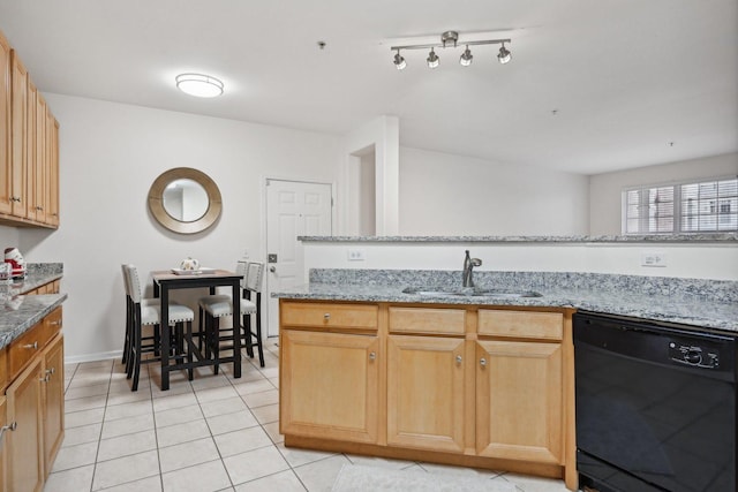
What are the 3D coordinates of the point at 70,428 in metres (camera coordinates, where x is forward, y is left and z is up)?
(2.35, 1.79, -1.10)

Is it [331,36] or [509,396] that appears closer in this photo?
[509,396]

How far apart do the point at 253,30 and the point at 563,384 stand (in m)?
2.77

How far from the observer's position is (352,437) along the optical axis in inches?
78.9

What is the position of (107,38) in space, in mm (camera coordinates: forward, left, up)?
(2670, 1787, 1420)

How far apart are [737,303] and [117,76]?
4.36 metres

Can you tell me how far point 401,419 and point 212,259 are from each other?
307 centimetres

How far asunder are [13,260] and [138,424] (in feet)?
5.09

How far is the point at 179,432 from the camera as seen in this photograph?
2.33m

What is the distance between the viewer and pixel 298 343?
6.75ft

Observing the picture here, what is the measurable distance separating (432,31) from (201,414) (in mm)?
2977

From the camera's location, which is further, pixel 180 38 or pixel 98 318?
pixel 98 318

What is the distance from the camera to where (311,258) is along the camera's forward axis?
2574mm

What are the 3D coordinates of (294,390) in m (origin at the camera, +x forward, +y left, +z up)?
(2.07, 0.39, -0.76)

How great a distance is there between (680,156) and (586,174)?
1.62 meters

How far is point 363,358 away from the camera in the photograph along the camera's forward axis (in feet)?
6.51

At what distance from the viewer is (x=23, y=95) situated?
253 centimetres

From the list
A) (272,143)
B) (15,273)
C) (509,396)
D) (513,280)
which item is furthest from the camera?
(272,143)

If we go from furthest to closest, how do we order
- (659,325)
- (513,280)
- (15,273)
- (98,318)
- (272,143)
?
(272,143) > (98,318) > (15,273) > (513,280) > (659,325)

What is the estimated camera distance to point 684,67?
3164 millimetres

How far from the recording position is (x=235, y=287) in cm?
327

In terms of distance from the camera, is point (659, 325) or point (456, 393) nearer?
point (659, 325)

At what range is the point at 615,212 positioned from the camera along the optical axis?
7.32 metres
